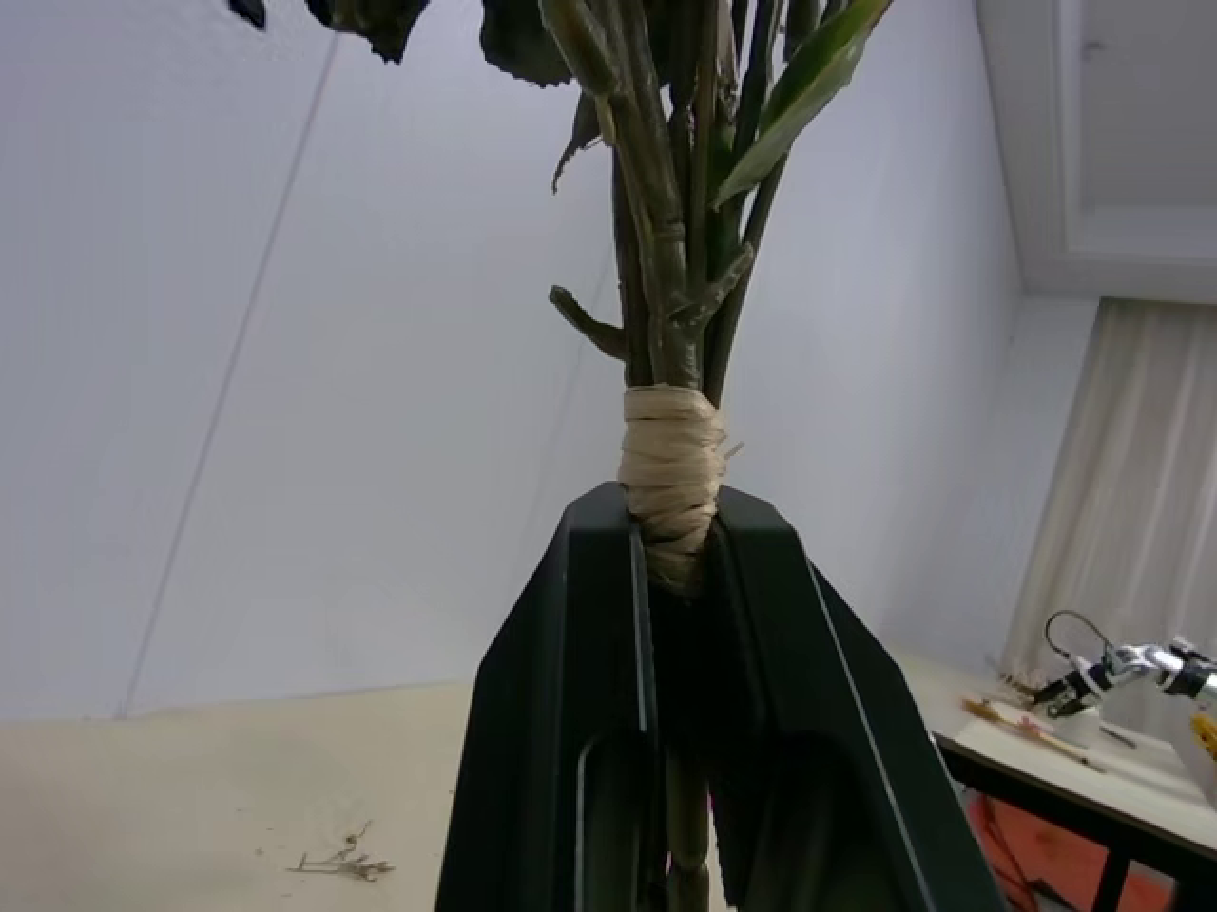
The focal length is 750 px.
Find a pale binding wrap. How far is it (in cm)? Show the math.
Pixel: (674, 466)
Opposite edges: (661, 583), (679, 388)
Span in pixels = sqrt((679 - 661)^2 + (583 - 388)^2) = 196 px
True span: about 2.1 cm
Distance = focal length * true span / span in pixels = 750 * 2.1 / 196 = 8.0 cm
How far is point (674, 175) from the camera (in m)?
0.081
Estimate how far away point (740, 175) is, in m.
0.081
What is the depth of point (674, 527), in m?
0.081
